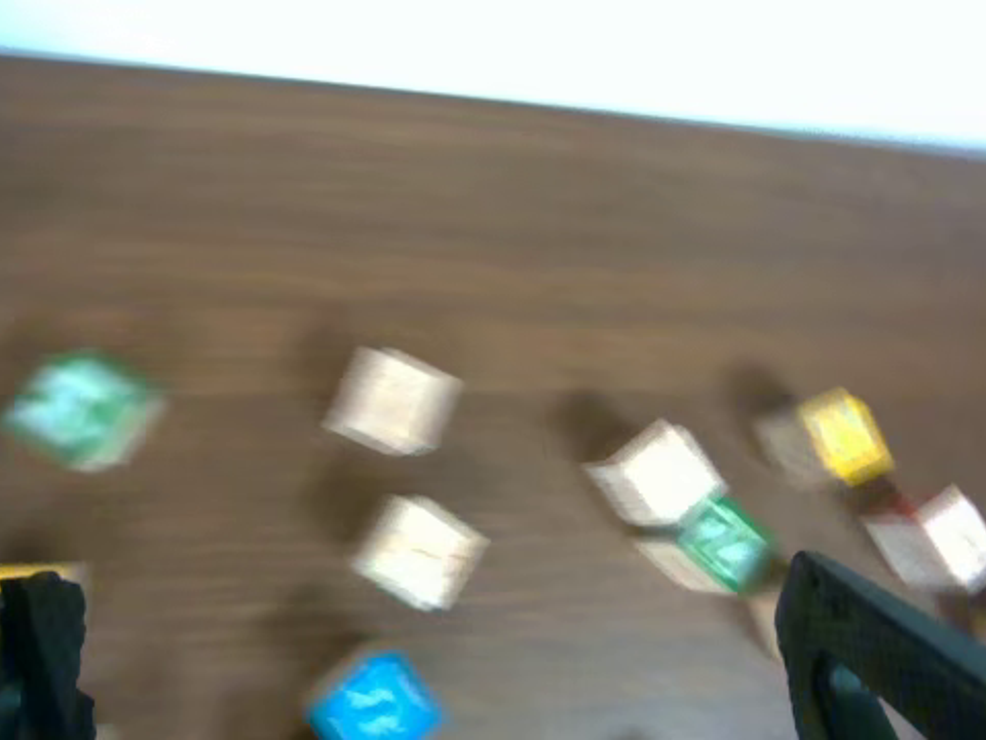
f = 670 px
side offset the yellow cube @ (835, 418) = 197 millimetres right
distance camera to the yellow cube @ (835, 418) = 305 millimetres
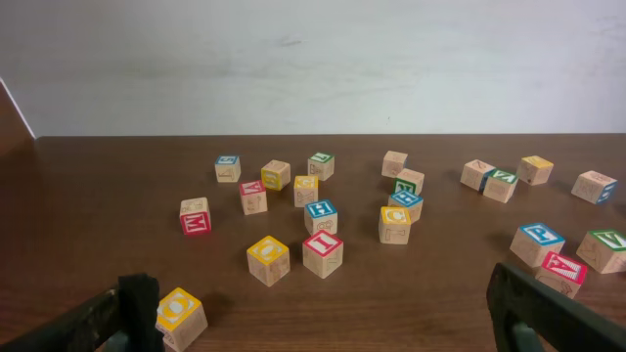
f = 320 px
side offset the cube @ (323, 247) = 11 millimetres right
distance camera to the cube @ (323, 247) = 313 millimetres
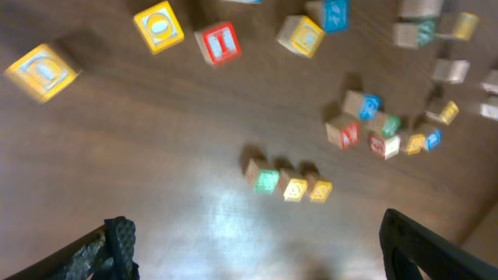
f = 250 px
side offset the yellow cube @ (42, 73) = 146 millimetres left
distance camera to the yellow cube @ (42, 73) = 178 millimetres
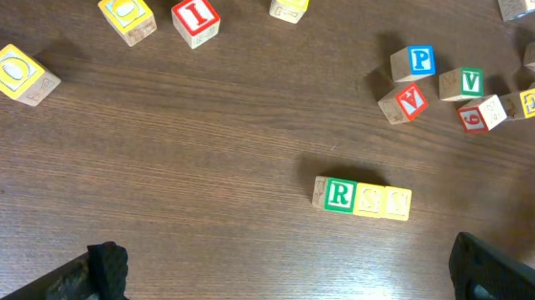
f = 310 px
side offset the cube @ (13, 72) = 195 millimetres left
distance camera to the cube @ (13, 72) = 227 millimetres
